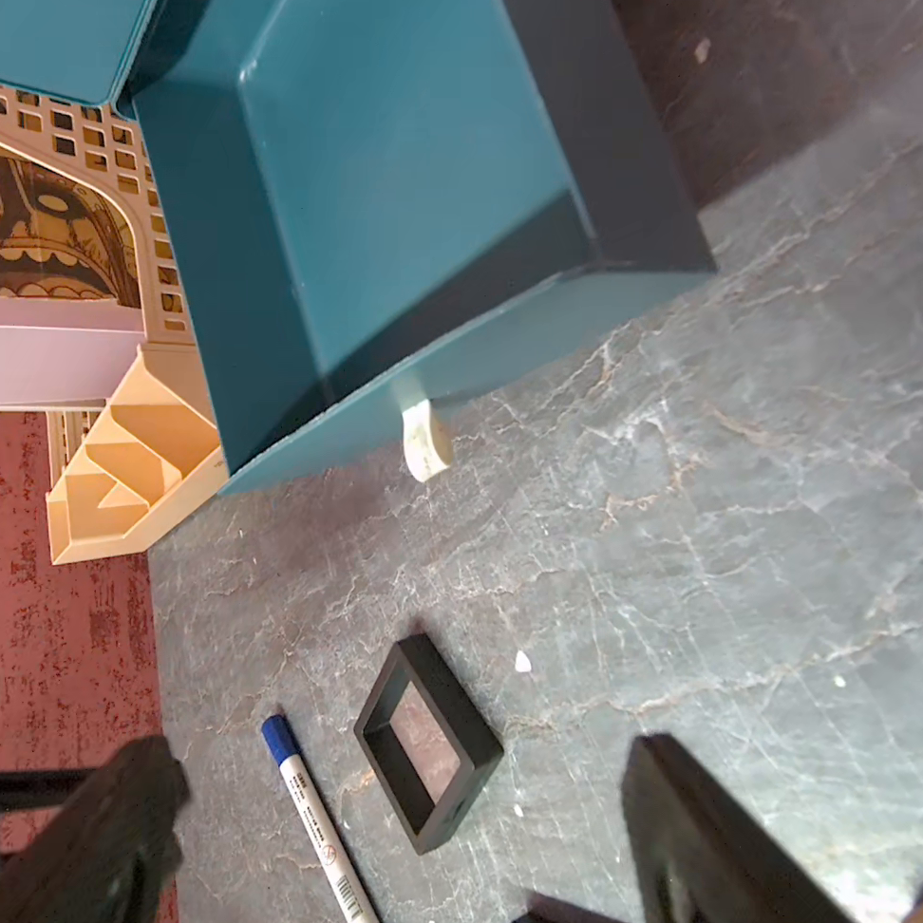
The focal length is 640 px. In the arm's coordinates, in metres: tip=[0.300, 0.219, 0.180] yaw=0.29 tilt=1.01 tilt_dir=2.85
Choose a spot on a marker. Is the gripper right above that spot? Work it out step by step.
Marker: at (358, 913)
Spot straight below the gripper: (833, 600)
Error right in the image ≈ -0.235 m
Error up in the image ≈ -0.213 m
Image right, in the arm's axes = (cos(yaw), sin(yaw)) = (cos(0.29), sin(0.29)) = (0.958, 0.286)
Image up, in the arm's axes = (-sin(yaw), cos(yaw)) = (-0.286, 0.958)
Move = error right × image right + error up × image up = -0.235 × (0.958, 0.286) + (-0.213) × (-0.286, 0.958) = (-0.164, -0.271) m
New position = tip + move = (0.300, 0.219) + (-0.164, -0.271) = (0.136, -0.052) m
Distance to move = √((-0.164)² + (-0.271)²) = 0.317 m
Lined up (within 0.02 m)? 0.317 ≥ 0.02, so no
